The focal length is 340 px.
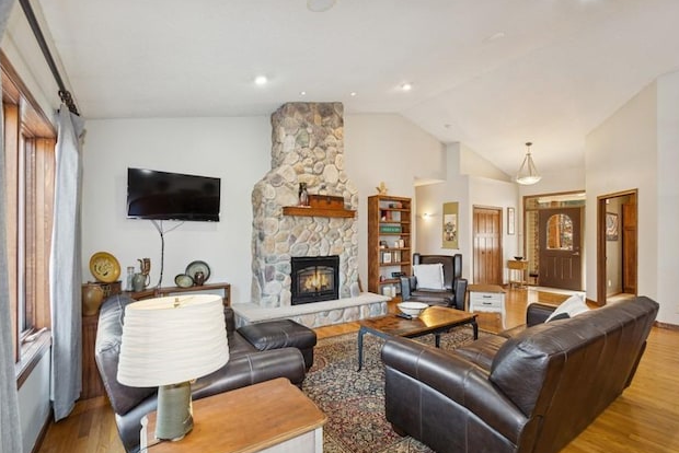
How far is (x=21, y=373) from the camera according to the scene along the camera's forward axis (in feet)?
6.31

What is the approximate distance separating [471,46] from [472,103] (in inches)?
95.3

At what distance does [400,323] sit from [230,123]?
3.75 metres

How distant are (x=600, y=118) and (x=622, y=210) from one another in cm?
288

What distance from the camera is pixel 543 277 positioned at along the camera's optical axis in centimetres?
862

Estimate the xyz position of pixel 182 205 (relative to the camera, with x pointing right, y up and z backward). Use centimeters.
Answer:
(-203, 28, -439)

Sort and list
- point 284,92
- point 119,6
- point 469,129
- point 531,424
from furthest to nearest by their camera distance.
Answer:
point 469,129
point 284,92
point 119,6
point 531,424

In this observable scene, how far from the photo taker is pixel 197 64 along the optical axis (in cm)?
313

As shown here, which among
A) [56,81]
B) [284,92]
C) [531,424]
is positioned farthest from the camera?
[284,92]

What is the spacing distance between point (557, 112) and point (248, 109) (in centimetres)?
523

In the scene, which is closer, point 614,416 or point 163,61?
point 614,416

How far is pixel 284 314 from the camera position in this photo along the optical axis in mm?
4464

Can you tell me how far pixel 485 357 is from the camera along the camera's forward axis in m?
2.34

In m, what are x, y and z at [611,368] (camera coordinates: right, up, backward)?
(1.65, -0.86, -2.05)

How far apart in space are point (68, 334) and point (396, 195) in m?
5.60

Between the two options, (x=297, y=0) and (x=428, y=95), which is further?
(x=428, y=95)

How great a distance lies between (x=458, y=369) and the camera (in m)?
1.78

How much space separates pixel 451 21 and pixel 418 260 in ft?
11.8

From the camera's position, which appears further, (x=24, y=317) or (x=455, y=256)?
(x=455, y=256)

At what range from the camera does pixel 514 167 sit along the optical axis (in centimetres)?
835

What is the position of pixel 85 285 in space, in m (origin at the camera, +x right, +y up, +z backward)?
(-2.35, -0.54, -3.15)

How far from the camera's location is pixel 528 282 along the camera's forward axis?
8.74 metres

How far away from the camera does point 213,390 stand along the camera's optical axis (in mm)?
1773
